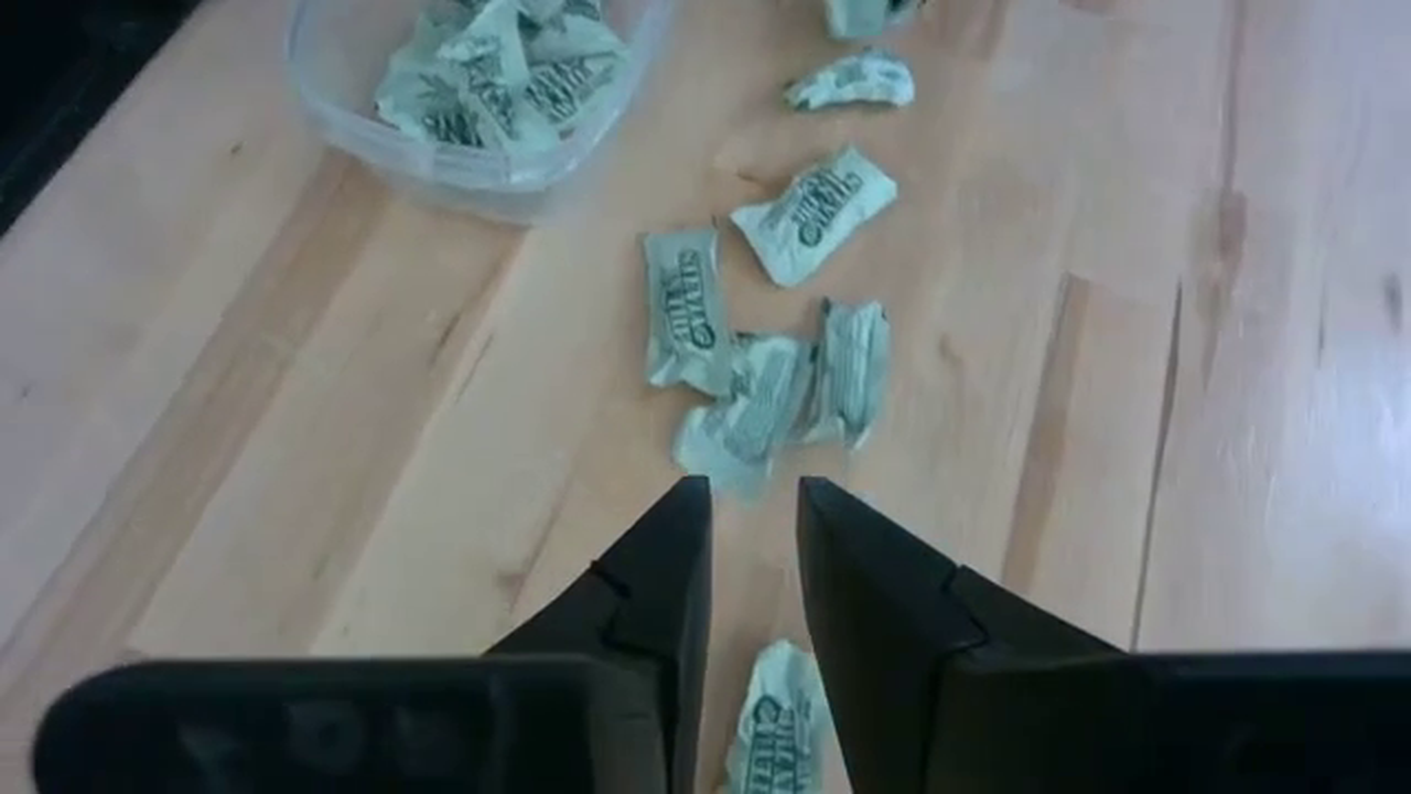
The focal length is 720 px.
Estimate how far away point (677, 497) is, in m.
0.098
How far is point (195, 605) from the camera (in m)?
0.188
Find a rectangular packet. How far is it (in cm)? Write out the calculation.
Pixel: (796, 228)
Edge pixels: (797, 177), (841, 243)
Size in pixels = √((841 − 797)² + (243 − 177)²) = 79 px
True size ≈ 2.8 cm
Depth = focal length × true size / size in pixels = 720 × 2.8 / 79 = 25.5 cm
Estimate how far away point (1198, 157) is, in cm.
28.0
